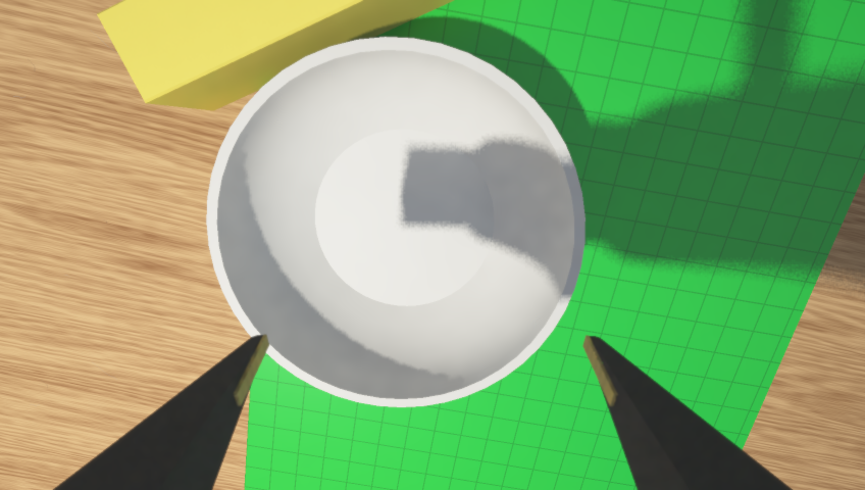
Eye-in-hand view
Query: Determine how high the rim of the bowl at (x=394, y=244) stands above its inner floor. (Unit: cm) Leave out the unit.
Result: 4.1
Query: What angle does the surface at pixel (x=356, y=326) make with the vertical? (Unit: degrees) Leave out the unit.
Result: 48
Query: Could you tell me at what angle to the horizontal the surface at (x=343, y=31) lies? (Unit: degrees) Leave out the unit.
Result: 90
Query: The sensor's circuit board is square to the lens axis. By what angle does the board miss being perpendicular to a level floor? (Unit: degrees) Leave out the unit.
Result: 75
